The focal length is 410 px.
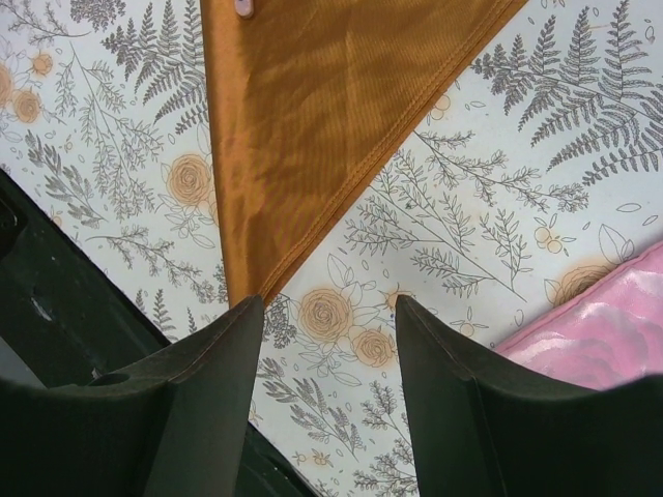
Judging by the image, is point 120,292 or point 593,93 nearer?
point 593,93

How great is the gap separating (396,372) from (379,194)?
12.4cm

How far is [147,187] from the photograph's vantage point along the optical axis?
12.80 inches

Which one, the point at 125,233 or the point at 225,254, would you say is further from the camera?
the point at 125,233

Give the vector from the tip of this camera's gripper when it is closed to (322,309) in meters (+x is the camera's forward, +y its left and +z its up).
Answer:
(0.145, 0.005, -0.021)

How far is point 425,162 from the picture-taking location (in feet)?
0.879

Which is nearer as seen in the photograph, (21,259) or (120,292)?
(120,292)

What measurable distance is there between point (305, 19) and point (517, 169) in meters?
0.176

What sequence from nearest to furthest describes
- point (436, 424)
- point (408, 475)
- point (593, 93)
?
point (436, 424), point (593, 93), point (408, 475)

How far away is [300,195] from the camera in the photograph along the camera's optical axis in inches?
11.38

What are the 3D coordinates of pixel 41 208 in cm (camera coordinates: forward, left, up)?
(35.5, 25.6, 3.9)

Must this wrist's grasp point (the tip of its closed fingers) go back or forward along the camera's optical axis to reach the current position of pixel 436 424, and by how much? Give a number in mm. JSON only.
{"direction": "back", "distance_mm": 59}

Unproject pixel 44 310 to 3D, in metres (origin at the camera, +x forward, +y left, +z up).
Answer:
(0.365, 0.261, -0.052)

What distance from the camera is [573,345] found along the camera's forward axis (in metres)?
0.236

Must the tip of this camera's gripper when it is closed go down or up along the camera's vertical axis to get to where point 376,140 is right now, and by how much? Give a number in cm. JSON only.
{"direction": "up", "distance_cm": 9.5}

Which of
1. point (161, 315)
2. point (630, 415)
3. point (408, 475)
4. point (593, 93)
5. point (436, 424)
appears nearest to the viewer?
point (630, 415)

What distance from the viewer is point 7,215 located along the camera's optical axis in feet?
1.187

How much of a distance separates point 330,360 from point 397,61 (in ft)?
0.691

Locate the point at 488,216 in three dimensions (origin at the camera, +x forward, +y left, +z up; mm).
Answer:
(260, -100, 23)

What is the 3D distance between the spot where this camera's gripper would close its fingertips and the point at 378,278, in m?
0.137

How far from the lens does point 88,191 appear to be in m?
0.341

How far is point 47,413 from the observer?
42mm

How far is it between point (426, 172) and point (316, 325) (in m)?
0.132

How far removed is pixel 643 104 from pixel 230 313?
261mm

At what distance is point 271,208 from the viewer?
0.967 feet

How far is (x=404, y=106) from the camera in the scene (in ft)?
0.873

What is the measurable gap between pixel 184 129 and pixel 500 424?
1.030 feet
